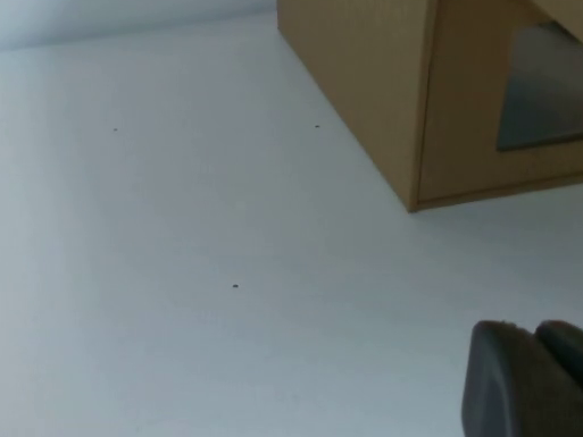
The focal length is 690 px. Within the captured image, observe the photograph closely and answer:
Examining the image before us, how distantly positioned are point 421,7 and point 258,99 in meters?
0.24

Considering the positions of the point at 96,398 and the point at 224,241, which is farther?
the point at 224,241

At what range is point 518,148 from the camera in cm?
41.8

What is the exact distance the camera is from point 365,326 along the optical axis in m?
0.35

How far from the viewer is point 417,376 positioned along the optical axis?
0.32 meters

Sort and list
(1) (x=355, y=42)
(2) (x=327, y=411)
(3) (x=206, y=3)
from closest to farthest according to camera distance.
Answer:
(2) (x=327, y=411)
(1) (x=355, y=42)
(3) (x=206, y=3)

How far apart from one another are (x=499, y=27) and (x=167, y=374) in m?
0.24

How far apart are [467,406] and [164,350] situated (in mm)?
243

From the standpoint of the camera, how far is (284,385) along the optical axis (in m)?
0.32

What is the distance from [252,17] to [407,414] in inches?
21.65

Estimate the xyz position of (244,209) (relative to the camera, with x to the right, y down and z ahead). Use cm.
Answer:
(-3.0, -0.6, 44.1)

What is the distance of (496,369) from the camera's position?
101 mm

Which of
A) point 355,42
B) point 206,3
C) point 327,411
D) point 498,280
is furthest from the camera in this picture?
point 206,3

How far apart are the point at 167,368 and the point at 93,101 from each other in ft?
1.10

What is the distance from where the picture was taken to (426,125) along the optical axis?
0.39m

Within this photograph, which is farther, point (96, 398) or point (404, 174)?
point (404, 174)

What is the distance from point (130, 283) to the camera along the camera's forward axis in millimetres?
387

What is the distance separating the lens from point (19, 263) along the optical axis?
0.41 meters

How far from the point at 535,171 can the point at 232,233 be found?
7.45 inches

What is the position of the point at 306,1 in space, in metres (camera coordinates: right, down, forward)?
(0.012, -0.181, 0.580)

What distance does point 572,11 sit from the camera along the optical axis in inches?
10.22

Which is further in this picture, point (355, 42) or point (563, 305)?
point (355, 42)

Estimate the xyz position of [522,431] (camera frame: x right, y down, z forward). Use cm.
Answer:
(2.8, 2.6, 8.5)
